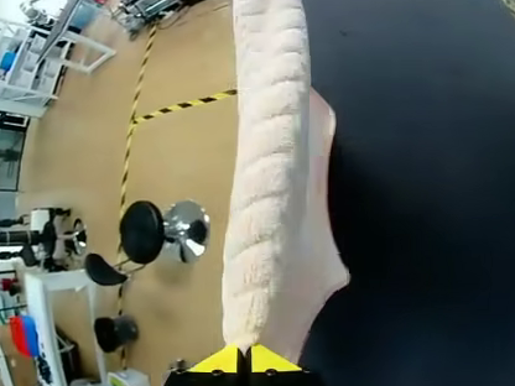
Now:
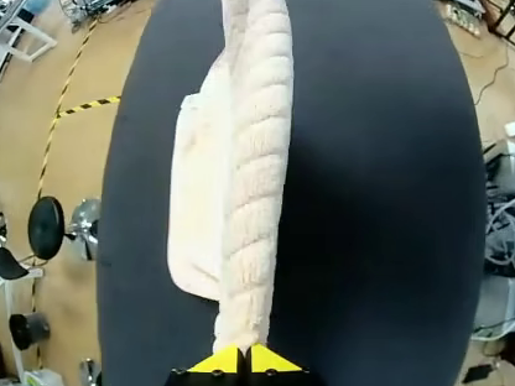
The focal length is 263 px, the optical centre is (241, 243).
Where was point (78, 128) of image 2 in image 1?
[159, 132]
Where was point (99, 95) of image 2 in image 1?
[179, 99]
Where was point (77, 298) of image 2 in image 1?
[171, 301]
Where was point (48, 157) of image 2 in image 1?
[129, 163]
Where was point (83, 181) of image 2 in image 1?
[171, 184]
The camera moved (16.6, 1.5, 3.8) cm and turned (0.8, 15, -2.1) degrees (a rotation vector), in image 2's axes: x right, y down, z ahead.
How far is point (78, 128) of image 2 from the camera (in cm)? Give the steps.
Match in image 1: (159, 132)
Lens distortion: too large to triangulate
Estimated depth ≈ 135.0 cm
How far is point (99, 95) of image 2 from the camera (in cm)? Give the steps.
Match in image 1: (179, 99)
Lens distortion: too large to triangulate
Estimated depth ≈ 131.4 cm
